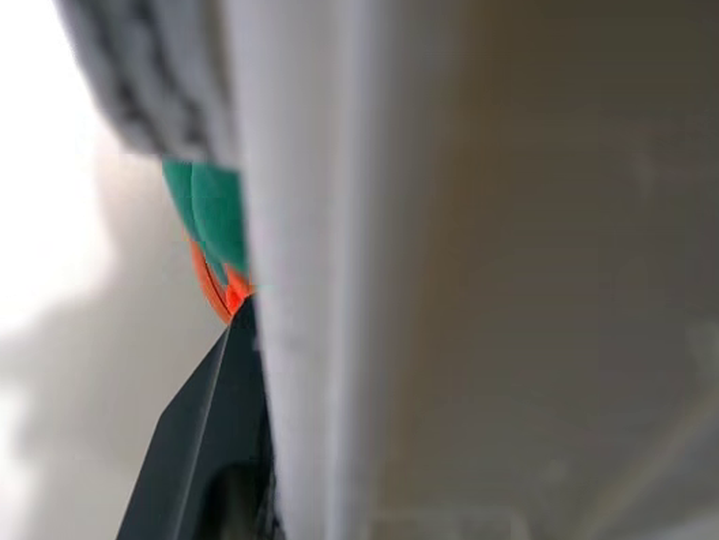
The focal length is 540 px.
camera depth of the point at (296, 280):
6.1 cm
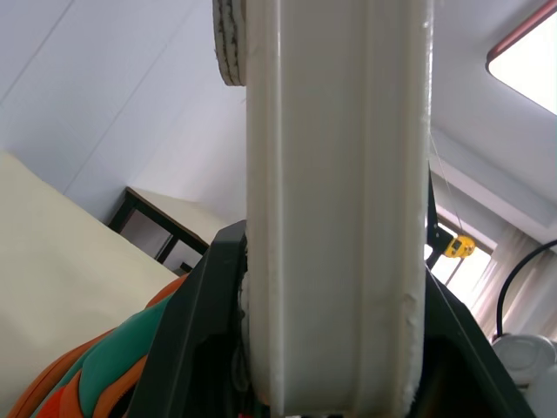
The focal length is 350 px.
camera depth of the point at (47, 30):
69.8 cm
